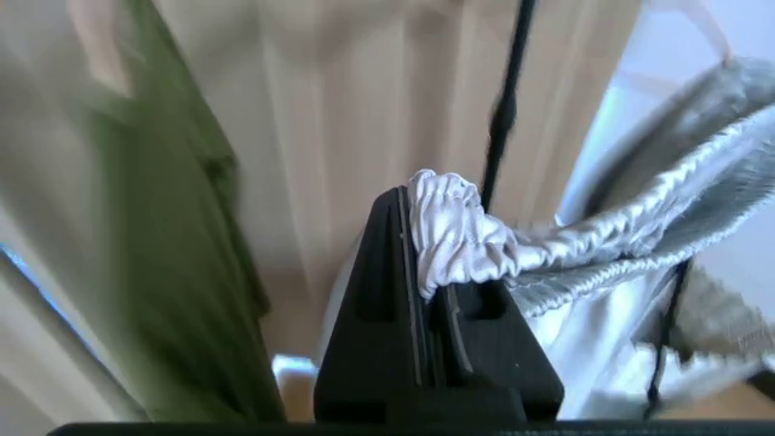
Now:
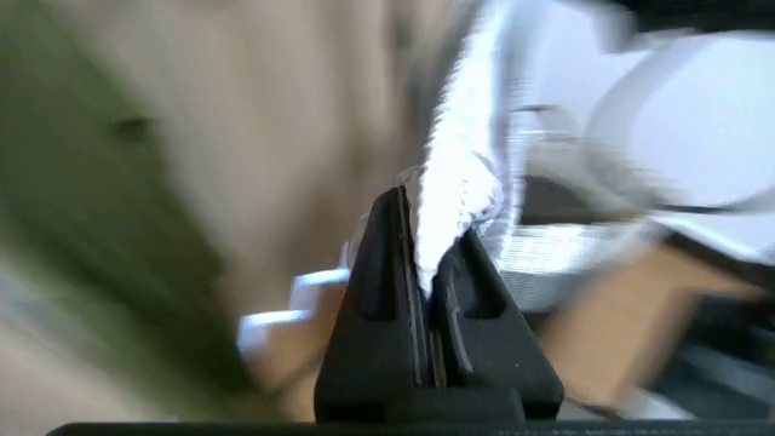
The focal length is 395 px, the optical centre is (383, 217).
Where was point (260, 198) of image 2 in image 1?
[317, 247]
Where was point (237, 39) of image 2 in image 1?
[332, 94]
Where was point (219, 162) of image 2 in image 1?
[286, 207]
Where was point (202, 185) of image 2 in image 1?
[265, 227]
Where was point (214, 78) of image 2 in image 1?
[302, 126]
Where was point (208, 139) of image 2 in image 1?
[282, 184]
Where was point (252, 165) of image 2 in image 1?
[317, 214]
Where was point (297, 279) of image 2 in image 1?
hidden
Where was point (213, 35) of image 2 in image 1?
[311, 87]
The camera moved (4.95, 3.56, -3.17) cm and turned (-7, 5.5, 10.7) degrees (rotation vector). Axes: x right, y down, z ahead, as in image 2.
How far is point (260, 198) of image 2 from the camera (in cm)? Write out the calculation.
Same point in image 1: (317, 247)
Lens distortion: small
Without the rotation = (317, 247) rotated by (7, -5.5, -10.7) degrees = (280, 215)
Shift in x = 280 - 260 = 20 px
Pixels from centre = 280 - 383 = -103 px
Depth = (focal length × move right - pixels from centre × move ahead) / shift = (395 × 4.95 - (-103) × (-3.17)) / 20 = (1955.25 - 326.51) / 20 = 1628.74 / 20 = 81.4 cm
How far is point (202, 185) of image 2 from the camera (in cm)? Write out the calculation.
Same point in image 1: (265, 227)
Lens distortion: small
Without the rotation = (265, 227) rotated by (7, -5.5, -10.7) degrees = (222, 205)
Shift in x = 222 - 202 = 20 px
Pixels from centre = 222 - 383 = -161 px
Depth = (focal length × move right - pixels from centre × move ahead) / shift = (395 × 4.95 - (-161) × (-3.17)) / 20 = (1955.25 - 510.37) / 20 = 1444.88 / 20 = 72.2 cm
